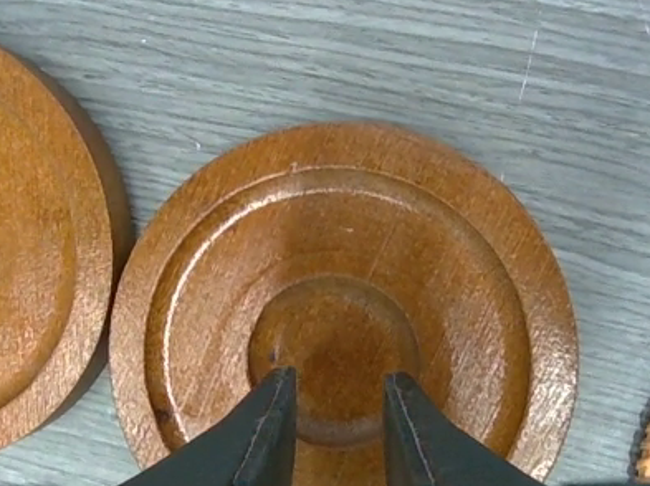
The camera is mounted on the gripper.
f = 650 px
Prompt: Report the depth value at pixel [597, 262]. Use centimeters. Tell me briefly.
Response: The z-distance from the camera to pixel [597, 262] is 14.9 centimeters.

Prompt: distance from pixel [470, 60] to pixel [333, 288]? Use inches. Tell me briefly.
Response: Pixel [470, 60] and pixel [333, 288] are 2.4 inches apart.

